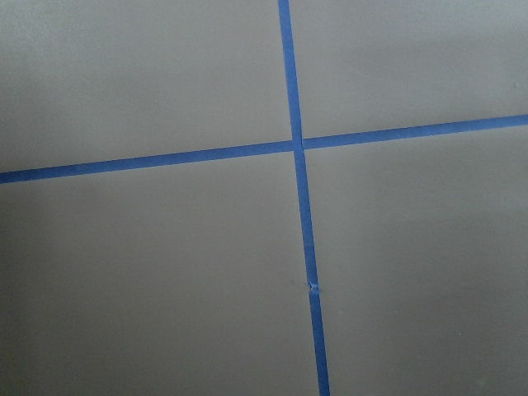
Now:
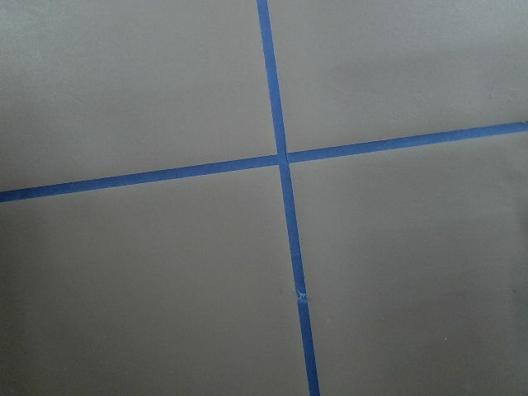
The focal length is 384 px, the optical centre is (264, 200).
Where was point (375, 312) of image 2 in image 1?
[389, 305]
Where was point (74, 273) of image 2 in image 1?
[79, 258]
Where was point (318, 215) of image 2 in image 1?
[332, 204]
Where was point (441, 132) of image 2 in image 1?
[463, 121]
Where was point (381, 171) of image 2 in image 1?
[399, 160]
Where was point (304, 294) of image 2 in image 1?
[316, 285]
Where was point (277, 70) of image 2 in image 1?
[294, 52]
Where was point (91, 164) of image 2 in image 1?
[98, 146]
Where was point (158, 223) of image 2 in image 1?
[167, 208]
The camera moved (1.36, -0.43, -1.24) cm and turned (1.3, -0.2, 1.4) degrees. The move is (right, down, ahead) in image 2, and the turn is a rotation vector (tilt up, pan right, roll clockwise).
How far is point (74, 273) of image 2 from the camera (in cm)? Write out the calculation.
Same point in image 1: (79, 258)
Lens distortion: small
Corrected for the turn = (79, 258) rotated by (-1.3, 0.2, -1.4) degrees = (82, 271)
Disparity in x = 82 − 74 = 8 px, too small to triangulate
Depth ≈ 37.2 cm
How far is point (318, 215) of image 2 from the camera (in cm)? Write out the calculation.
Same point in image 1: (332, 204)
Lens distortion: small
Corrected for the turn = (332, 204) rotated by (-1.3, 0.2, -1.4) degrees = (334, 211)
Disparity in x = 334 − 318 = 16 px
Pixels from centre = 334 − 264 = 70 px
Depth = (focal length × move right − pixels from centre × move ahead) / disparity = (384 × 1.36 − 70 × (-1.24)) / 16 = (522.24 − (-86.8)) / 16 = 609.04 / 16 = 38.1 cm
